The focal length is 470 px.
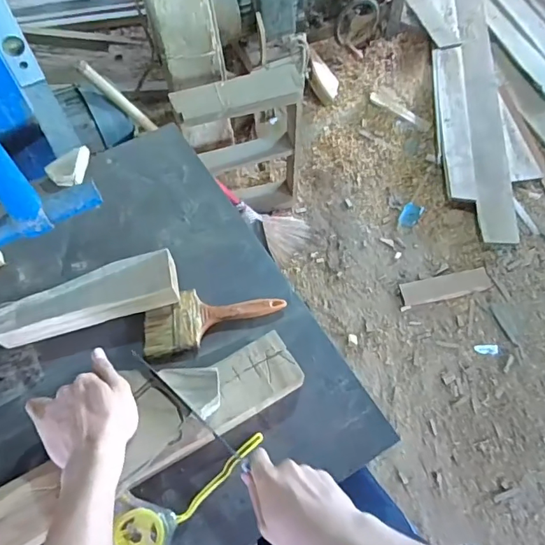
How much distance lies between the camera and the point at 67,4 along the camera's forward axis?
221.8 centimetres

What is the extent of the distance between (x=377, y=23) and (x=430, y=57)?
27.2 centimetres

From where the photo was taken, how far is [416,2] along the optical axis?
2.160 m

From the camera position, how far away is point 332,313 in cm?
149.6

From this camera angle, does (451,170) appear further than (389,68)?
No

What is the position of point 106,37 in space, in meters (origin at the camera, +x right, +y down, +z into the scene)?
(-0.771, -1.093, 2.172)

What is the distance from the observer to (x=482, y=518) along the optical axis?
117.3cm

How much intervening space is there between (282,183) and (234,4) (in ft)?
1.952

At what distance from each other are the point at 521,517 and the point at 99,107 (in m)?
1.490

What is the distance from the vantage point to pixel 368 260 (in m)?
1.614

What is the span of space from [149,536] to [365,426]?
0.266 meters

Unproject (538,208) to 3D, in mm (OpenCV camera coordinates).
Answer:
(1004, -242, 1765)

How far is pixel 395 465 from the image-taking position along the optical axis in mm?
1243

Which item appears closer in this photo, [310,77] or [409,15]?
[310,77]

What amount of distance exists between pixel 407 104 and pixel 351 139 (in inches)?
12.19

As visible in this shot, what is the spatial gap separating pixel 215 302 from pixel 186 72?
886mm

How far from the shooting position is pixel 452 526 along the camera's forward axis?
116.5 cm

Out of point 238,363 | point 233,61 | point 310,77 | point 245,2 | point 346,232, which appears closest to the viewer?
point 238,363

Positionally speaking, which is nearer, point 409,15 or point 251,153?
point 251,153

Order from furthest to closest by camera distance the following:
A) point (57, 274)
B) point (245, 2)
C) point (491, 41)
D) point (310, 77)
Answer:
point (491, 41) → point (310, 77) → point (245, 2) → point (57, 274)

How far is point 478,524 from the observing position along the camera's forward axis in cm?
116.6

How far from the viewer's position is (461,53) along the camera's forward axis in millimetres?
2038

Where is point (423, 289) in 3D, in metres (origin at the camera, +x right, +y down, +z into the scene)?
(0.504, 0.056, 1.559)
